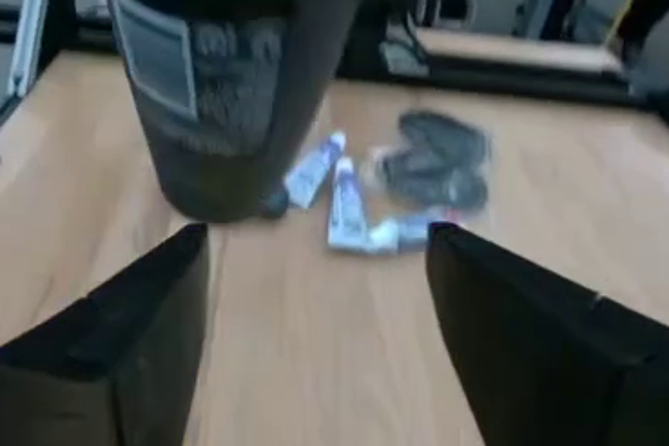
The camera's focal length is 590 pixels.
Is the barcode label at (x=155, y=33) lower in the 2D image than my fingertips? No.
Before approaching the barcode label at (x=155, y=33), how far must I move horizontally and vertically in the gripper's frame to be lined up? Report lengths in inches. To line the gripper up with the barcode label at (x=155, y=33) in its own frame, it should move 1.1 in to the left and 1.5 in up.
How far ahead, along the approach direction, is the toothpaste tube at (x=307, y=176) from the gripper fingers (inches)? About 14.9 in, forward only.
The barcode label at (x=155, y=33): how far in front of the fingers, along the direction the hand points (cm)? That'd be 0.7 cm.
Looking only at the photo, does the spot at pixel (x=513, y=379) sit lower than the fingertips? Yes.
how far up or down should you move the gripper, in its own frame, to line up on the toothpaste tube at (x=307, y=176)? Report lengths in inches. In the tool frame, the vertical correction needed to align with the toothpaste tube at (x=307, y=176) is 5.8 in down.
